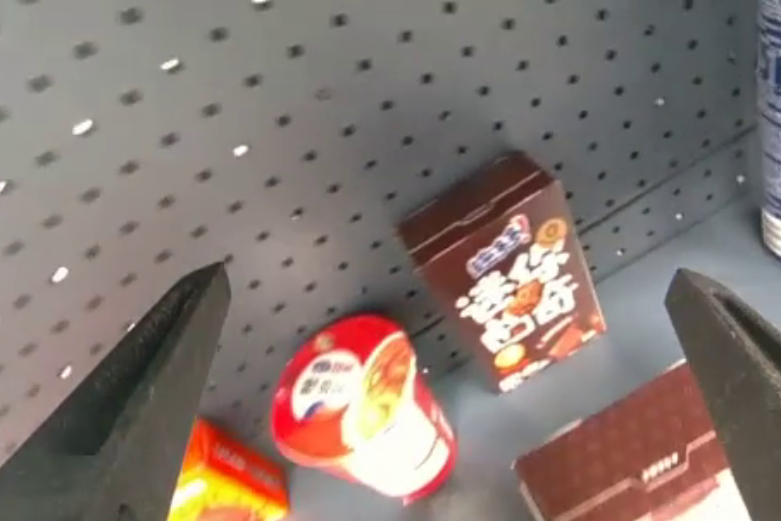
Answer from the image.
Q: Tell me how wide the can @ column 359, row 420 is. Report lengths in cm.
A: Around 11.9 centimeters, I'd say.
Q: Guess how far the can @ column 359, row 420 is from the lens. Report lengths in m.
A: Somewhere near 0.329 meters.
